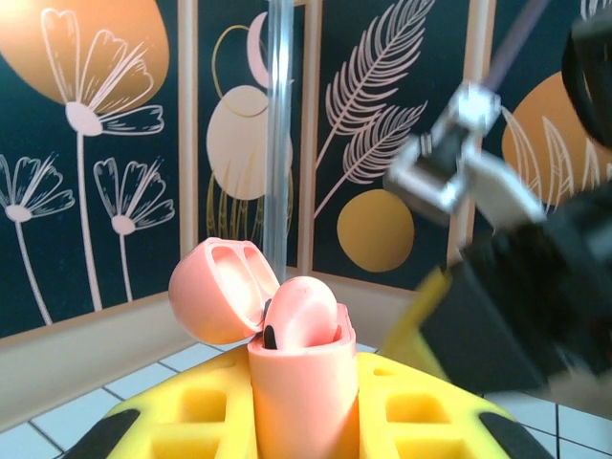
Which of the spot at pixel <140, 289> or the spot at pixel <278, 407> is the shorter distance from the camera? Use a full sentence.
In the depth comparison of the spot at pixel <140, 289> and the spot at pixel <278, 407>, the closer one is the spot at pixel <278, 407>.
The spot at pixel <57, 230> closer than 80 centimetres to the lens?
yes
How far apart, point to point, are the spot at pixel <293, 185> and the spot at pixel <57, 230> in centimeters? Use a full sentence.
Measured in 3D, the distance from the spot at pixel <293, 185> to the spot at pixel <57, 230> is 51.2 centimetres.
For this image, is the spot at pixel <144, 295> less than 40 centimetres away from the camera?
no
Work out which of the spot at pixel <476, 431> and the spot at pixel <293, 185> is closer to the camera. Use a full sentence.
Of the two, the spot at pixel <476, 431> and the spot at pixel <293, 185>, the one nearest the camera is the spot at pixel <476, 431>.
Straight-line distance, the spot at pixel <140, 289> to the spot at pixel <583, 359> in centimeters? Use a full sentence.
In the real scene, the spot at pixel <140, 289> and the spot at pixel <583, 359> are separated by 65.4 centimetres, point to point.
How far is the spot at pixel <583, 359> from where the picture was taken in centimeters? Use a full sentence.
In camera coordinates, the spot at pixel <583, 359> has a depth of 15.1 centimetres.
